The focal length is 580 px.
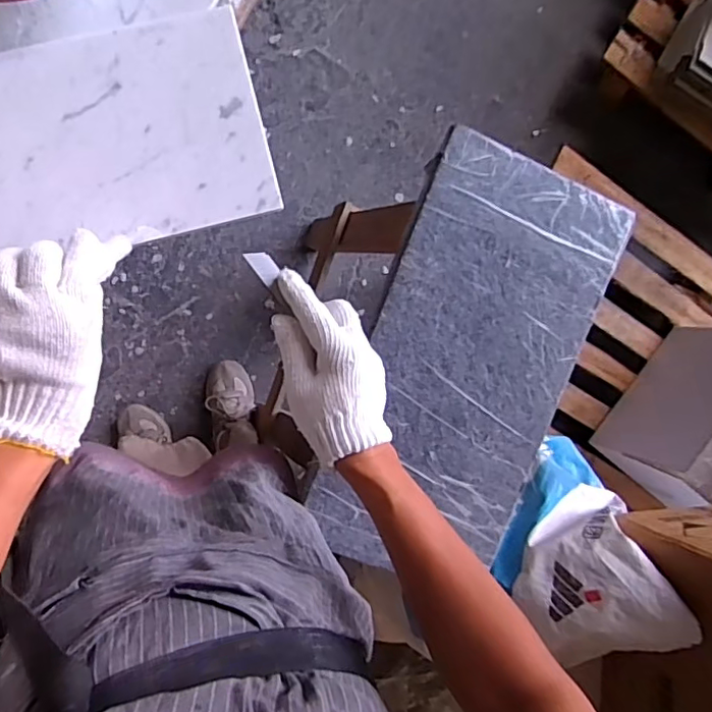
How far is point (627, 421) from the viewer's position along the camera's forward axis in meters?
1.560

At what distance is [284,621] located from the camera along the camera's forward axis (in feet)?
1.236

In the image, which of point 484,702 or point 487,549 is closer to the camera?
point 484,702

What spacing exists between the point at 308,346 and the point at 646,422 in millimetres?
1307

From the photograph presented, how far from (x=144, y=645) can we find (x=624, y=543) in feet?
2.062

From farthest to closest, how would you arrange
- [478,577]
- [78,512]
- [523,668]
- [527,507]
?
[527,507], [78,512], [478,577], [523,668]

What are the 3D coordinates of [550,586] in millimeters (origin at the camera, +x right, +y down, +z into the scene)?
(243, 297, 767)

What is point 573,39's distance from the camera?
1410 millimetres

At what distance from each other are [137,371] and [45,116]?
33.54 inches

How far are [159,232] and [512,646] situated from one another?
0.376 meters

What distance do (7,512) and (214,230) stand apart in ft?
3.261

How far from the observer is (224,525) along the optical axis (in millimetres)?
522

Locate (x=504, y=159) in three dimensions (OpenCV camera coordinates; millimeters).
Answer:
(165, -224, 699)

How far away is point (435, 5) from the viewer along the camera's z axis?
135.5 centimetres

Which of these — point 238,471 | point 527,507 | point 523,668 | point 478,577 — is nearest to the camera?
point 523,668

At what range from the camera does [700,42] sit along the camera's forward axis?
122.1cm

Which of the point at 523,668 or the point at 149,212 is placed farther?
the point at 149,212

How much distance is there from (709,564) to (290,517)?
0.478 meters

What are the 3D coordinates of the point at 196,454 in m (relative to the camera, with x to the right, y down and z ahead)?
(-0.280, 0.172, 0.964)

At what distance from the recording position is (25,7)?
0.412 metres

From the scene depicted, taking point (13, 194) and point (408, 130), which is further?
point (408, 130)

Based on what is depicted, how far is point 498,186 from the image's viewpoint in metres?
0.698

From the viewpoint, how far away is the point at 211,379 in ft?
3.948
